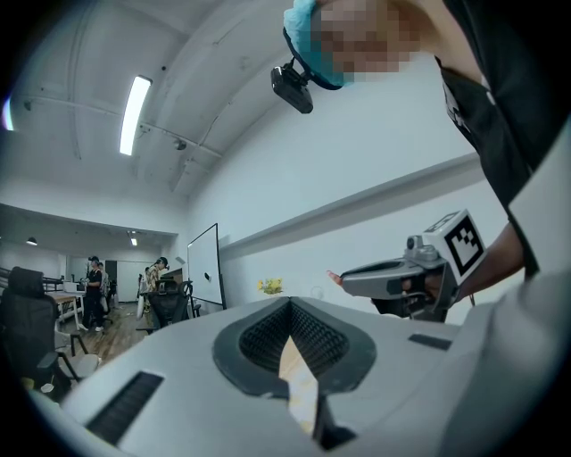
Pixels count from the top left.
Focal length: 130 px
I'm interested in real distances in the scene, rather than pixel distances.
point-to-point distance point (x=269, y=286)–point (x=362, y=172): 101.0 centimetres
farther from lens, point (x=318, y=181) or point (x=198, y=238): point (x=198, y=238)
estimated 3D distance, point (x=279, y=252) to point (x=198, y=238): 130.5 centimetres
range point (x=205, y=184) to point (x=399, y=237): 285.5 centimetres
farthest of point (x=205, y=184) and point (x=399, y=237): point (x=205, y=184)
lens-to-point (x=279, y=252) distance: 126.0 centimetres
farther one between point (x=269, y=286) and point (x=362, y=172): point (x=269, y=286)
